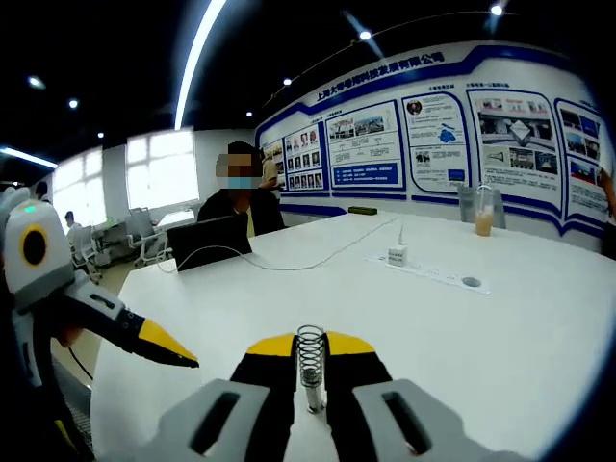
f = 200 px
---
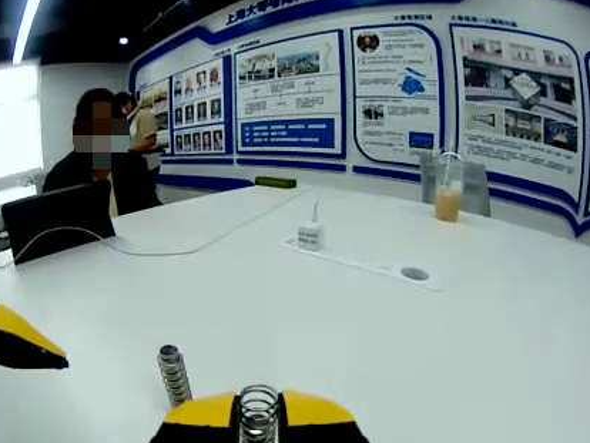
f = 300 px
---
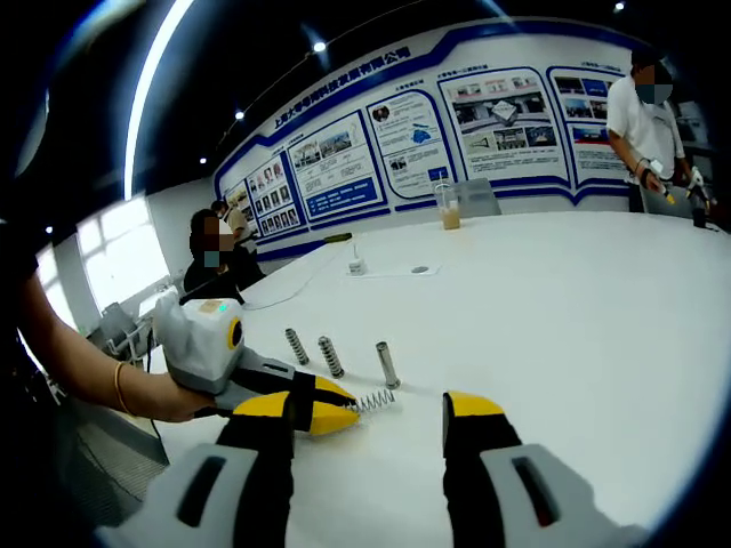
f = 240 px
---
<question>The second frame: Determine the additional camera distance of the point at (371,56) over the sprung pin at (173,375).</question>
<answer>by 181 cm</answer>
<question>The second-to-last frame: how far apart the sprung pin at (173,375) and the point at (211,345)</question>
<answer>I'd say 9 cm.</answer>
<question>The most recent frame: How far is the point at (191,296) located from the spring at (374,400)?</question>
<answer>roughly 62 cm</answer>
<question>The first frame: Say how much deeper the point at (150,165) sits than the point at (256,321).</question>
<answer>283 cm.</answer>
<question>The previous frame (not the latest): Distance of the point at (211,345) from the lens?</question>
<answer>Somewhere near 24 cm.</answer>
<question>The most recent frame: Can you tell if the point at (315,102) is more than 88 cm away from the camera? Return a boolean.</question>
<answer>True</answer>
